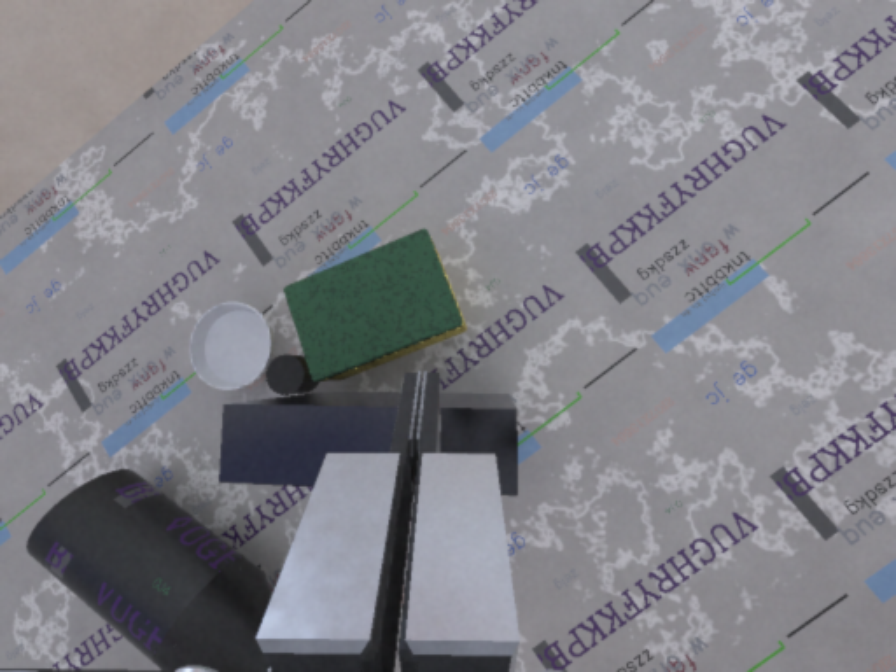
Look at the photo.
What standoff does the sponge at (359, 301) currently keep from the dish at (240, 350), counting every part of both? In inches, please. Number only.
1.3
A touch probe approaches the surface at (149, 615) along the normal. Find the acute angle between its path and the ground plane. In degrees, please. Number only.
79
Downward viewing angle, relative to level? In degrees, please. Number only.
81
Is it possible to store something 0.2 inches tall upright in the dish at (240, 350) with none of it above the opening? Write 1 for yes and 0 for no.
1
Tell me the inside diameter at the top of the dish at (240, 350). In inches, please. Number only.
2.3
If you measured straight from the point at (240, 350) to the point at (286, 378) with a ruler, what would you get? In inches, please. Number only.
2.2
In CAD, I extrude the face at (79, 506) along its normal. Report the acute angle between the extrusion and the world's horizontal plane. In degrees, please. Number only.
48
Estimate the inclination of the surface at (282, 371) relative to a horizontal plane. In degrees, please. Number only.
0
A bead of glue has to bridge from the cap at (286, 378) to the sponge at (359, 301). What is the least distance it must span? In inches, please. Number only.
0.4
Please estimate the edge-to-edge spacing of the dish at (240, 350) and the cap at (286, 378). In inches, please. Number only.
0.4
